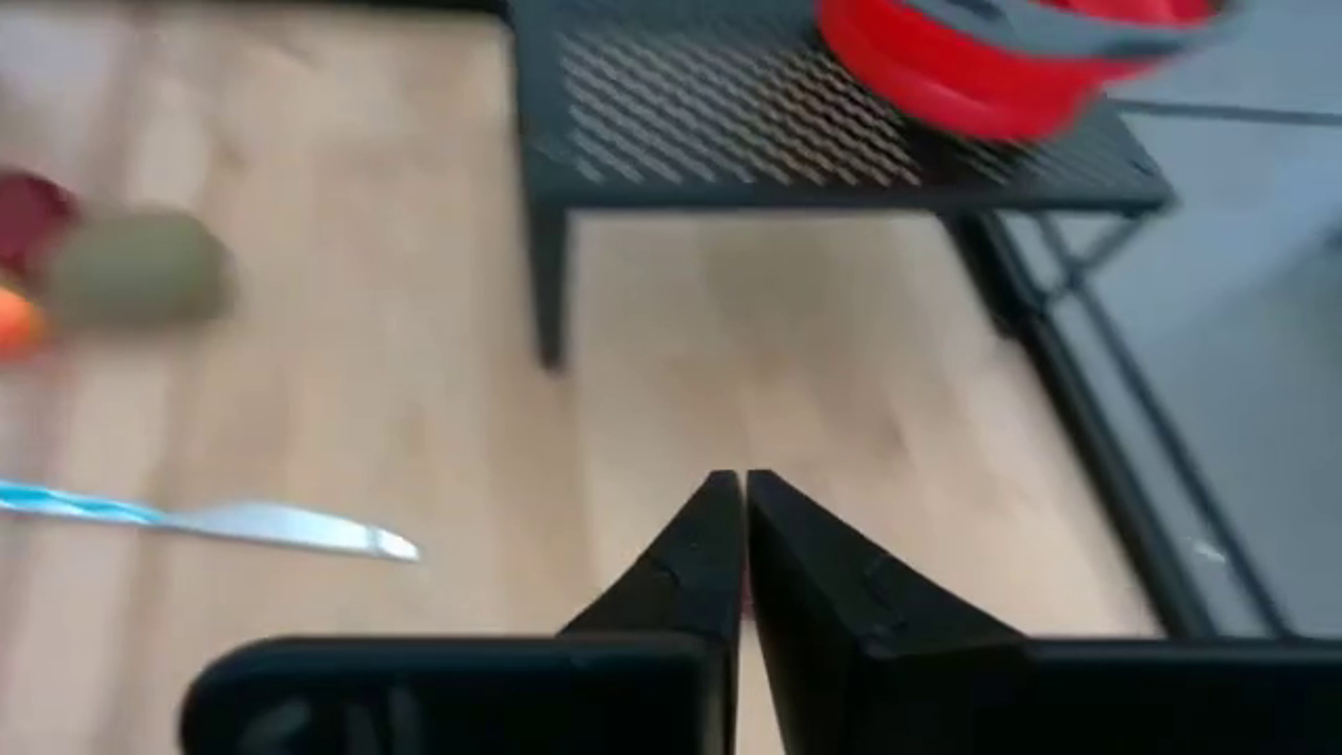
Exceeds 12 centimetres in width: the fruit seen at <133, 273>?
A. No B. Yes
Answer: A. No
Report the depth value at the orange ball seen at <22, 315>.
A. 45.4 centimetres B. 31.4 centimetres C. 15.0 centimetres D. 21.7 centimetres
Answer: B. 31.4 centimetres
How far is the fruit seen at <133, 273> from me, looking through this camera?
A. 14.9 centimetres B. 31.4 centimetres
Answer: B. 31.4 centimetres
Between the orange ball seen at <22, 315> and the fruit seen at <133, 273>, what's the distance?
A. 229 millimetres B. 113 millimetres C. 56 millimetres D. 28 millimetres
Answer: C. 56 millimetres
